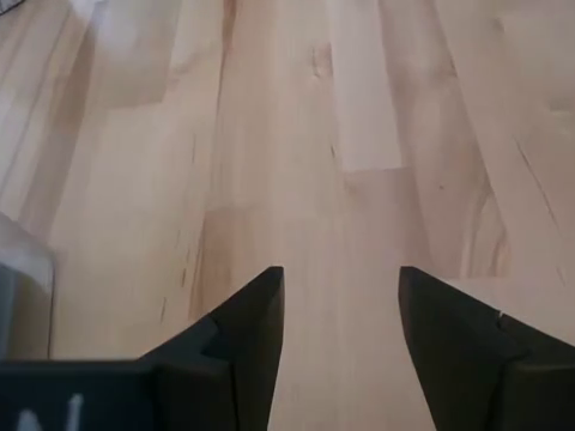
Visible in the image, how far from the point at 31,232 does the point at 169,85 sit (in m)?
0.154

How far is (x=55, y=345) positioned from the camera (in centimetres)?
23.6

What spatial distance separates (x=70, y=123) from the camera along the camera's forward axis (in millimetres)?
326

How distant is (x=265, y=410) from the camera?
0.082 m

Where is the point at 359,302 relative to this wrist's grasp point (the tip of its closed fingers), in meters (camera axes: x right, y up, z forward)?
(0.026, -0.030, 0.112)

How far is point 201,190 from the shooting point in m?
0.274

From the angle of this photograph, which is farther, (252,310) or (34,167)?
(34,167)

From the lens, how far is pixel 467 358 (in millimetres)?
67

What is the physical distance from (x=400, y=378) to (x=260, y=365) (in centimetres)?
14.9

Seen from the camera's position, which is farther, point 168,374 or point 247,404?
point 247,404

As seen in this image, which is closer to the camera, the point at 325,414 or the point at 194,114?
the point at 325,414

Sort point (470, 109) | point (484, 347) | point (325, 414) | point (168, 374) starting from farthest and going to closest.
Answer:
1. point (470, 109)
2. point (325, 414)
3. point (484, 347)
4. point (168, 374)

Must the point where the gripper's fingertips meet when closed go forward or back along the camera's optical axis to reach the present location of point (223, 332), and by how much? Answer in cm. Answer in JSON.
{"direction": "back", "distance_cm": 4.0}

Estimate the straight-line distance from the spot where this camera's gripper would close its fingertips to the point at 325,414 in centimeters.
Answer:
12.0

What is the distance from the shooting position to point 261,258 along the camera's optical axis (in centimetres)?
24.3

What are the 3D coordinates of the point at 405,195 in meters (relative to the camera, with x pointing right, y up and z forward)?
(0.077, 0.013, 0.248)

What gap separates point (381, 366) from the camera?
202mm

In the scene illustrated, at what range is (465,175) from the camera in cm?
24.9

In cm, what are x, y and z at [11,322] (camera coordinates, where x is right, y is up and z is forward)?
(-17.0, -6.6, 24.7)

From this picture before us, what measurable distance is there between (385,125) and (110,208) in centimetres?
20.4

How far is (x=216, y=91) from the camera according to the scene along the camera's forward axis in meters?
0.320

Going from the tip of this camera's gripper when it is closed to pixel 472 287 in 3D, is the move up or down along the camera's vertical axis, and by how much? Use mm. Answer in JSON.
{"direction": "down", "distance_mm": 21}

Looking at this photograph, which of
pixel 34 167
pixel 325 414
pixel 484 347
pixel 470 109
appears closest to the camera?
pixel 484 347

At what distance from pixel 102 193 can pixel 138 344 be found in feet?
0.385

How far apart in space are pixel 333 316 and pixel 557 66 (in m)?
0.256

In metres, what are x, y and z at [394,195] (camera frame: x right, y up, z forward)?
(0.070, 0.013, 0.250)

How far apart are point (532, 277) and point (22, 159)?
371mm
